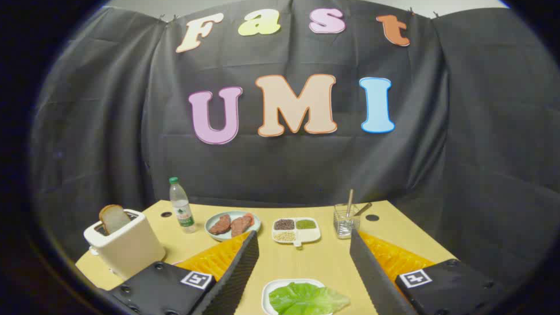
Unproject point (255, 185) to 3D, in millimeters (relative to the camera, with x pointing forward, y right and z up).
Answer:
(948, -130, -160)

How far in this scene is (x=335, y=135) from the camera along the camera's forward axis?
32.61 inches

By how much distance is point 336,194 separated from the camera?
2.900 feet

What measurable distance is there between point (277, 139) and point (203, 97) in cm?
48.3

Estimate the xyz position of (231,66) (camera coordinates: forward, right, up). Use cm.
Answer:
(83.5, -26.4, 52.2)

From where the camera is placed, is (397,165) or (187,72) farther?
(187,72)

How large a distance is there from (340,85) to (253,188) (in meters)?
0.717

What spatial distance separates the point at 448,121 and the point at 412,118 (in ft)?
0.826

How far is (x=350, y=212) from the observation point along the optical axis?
580 millimetres

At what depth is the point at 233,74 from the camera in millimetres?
842

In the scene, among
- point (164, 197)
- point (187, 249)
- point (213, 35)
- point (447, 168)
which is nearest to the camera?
point (187, 249)

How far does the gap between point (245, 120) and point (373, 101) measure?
61.4 centimetres

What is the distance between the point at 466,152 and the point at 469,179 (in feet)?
0.505

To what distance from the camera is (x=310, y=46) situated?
2.464 feet

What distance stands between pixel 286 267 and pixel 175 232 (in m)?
0.447

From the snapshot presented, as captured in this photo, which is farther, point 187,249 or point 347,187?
point 347,187

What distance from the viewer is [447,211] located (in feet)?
2.166

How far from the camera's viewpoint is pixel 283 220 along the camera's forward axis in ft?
2.190

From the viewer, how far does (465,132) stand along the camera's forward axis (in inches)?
22.09

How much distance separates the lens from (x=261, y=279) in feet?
1.263

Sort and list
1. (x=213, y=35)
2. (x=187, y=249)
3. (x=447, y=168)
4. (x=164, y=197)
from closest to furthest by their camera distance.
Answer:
(x=187, y=249) → (x=447, y=168) → (x=213, y=35) → (x=164, y=197)

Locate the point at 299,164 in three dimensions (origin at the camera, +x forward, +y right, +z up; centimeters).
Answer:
(89.1, 9.3, -4.1)

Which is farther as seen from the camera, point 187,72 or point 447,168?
point 187,72
